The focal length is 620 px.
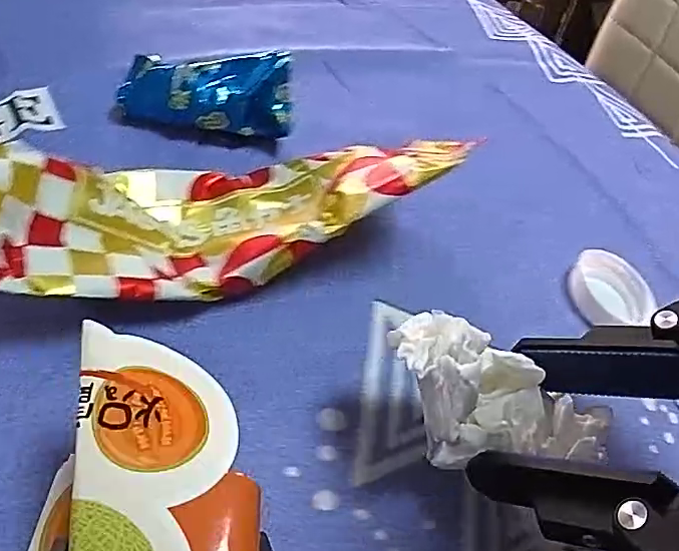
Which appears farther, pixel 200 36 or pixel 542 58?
pixel 542 58

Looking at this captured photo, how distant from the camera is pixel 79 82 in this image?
0.879 feet

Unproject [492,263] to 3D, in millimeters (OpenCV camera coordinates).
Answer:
(61, -6, 241)

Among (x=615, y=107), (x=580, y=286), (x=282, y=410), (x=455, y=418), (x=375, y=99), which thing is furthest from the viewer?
(x=615, y=107)

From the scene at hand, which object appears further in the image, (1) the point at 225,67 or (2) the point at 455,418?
(1) the point at 225,67

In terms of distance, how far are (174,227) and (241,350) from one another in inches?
2.13

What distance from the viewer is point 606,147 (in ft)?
1.150

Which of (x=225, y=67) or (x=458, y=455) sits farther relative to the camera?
(x=225, y=67)

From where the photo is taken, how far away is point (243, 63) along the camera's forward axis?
0.796ft

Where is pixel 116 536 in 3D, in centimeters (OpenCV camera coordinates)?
(-3.4, 4.2, 8.7)

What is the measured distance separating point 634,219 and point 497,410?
205mm

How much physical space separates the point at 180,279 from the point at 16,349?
0.177 ft

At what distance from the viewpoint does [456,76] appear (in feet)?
1.163

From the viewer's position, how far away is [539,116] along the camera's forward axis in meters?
0.349

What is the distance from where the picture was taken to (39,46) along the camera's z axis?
11.40 inches

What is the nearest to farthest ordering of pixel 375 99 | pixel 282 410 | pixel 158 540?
pixel 158 540 → pixel 282 410 → pixel 375 99

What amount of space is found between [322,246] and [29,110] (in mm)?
146

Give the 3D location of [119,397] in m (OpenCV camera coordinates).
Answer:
(-0.039, 0.021, 0.102)

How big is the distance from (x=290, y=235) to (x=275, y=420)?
0.056 metres

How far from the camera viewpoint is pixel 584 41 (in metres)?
1.873

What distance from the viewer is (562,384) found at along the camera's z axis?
16.7cm

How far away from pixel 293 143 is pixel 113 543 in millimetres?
203

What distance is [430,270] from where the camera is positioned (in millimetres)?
228
